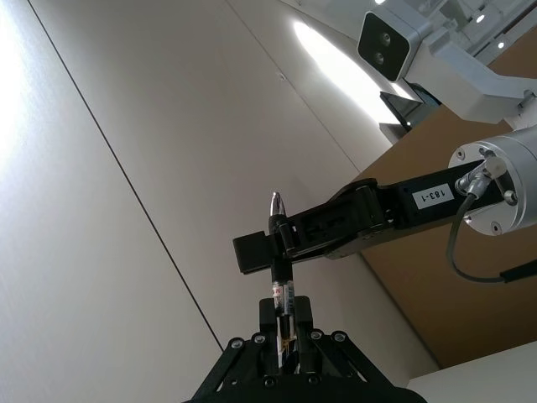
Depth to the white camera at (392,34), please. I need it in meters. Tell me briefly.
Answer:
Around 0.224m.
